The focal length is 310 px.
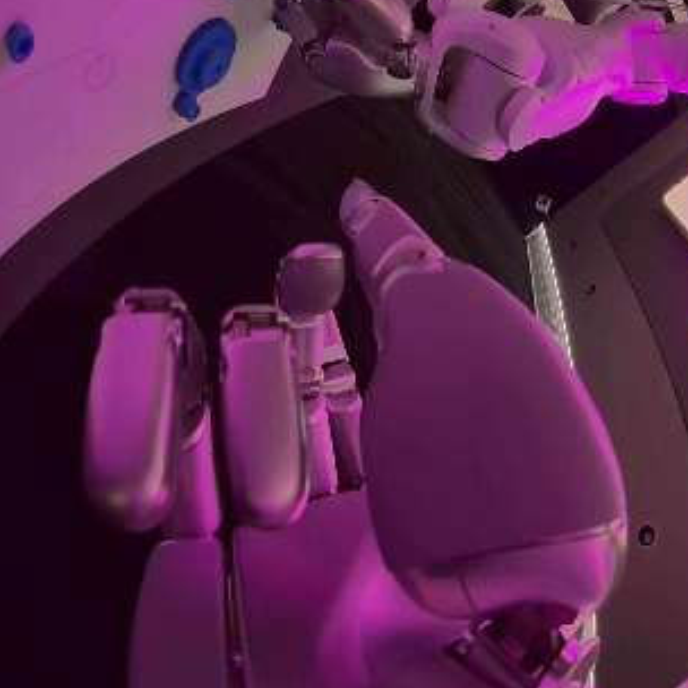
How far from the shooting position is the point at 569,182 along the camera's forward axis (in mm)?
2254

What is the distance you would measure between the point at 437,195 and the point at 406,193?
39.0 cm

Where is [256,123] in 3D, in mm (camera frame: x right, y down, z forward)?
(-152, -286, 444)

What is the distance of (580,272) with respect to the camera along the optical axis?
1826 mm

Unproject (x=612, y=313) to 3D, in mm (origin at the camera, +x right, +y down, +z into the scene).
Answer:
(1688, -122, 1455)

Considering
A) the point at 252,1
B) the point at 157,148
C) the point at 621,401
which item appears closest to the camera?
the point at 252,1

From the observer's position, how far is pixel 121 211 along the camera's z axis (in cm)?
28.6

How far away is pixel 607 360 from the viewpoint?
1.37 meters

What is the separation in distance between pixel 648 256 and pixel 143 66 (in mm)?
2458

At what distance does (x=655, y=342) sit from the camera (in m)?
1.13

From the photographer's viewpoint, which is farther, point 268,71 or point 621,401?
point 621,401

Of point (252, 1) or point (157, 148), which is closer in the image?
point (252, 1)

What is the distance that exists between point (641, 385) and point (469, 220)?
1403 mm

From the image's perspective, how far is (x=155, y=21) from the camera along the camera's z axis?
14.4cm

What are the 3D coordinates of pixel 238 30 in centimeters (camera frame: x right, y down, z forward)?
(-11.1, -23.6, 22.5)

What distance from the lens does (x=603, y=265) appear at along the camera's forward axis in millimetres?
1659

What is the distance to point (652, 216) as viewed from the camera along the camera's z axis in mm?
1384

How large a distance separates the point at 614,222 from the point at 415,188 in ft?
5.67

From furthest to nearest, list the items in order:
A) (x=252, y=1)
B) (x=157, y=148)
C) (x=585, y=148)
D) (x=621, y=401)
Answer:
1. (x=585, y=148)
2. (x=621, y=401)
3. (x=157, y=148)
4. (x=252, y=1)

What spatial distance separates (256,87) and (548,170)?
306.3 cm

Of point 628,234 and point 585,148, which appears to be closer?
point 628,234

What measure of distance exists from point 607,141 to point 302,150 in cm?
285.4

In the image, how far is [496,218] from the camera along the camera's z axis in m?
2.35
